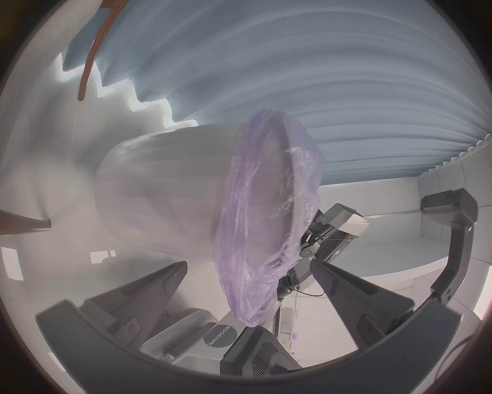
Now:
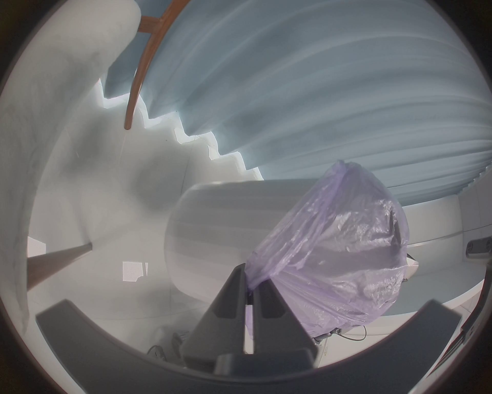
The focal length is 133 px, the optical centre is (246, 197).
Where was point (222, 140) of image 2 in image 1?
[176, 107]
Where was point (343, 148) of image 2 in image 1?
[297, 117]
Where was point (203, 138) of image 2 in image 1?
[157, 106]
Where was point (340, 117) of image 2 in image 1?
[294, 86]
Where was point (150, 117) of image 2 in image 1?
[103, 85]
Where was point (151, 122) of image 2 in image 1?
[104, 91]
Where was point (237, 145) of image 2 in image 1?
[190, 111]
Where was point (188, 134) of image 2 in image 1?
[141, 100]
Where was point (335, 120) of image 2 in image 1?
[289, 89]
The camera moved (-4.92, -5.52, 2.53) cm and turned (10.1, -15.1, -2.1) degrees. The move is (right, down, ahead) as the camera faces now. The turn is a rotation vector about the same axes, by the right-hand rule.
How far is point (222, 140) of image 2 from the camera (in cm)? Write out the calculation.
In image 1: (176, 107)
Lens distortion: too large to triangulate
Depth ≈ 63.2 cm
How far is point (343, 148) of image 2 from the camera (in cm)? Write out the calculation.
In image 1: (297, 117)
Lens distortion: too large to triangulate
Depth ≈ 55.0 cm
